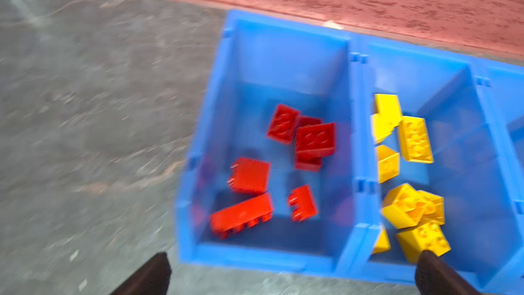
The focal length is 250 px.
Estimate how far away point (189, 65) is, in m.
0.38
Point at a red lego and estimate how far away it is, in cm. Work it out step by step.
Position in the image: (252, 212)
Edges: (211, 228), (271, 204)
Apparent span = sqrt((271 - 211)^2 + (228 - 204)^2) = 65 px
Physical span: about 6.5 cm
Depth = focal length * physical span / apparent span = 250 * 6.5 / 65 = 25.0 cm
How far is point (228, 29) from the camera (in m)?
0.27
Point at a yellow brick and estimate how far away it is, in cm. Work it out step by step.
Position in the image: (414, 145)
Edges: (409, 116), (418, 161)
Apparent span = sqrt((418 - 409)^2 + (161 - 116)^2) = 46 px
Physical span: about 6.2 cm
Depth = focal length * physical span / apparent span = 250 * 6.2 / 46 = 33.7 cm
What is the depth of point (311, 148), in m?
0.30
